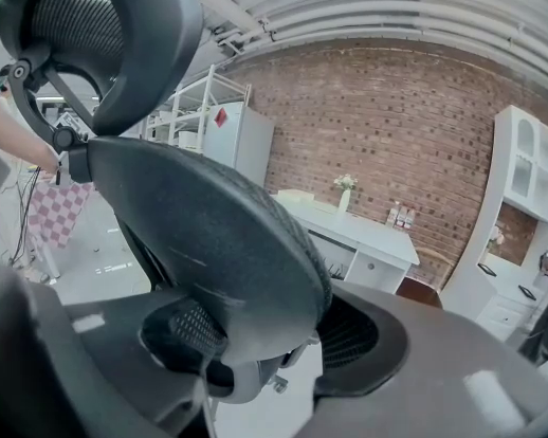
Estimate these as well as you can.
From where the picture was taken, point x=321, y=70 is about 122.9 centimeters away.
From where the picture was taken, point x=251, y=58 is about 165.2 centimeters away.
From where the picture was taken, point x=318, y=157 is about 149.5 centimeters away.
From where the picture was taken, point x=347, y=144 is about 130.8 centimeters away.
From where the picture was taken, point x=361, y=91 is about 109.6 centimeters away.
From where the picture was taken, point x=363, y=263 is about 123.1 centimeters away.
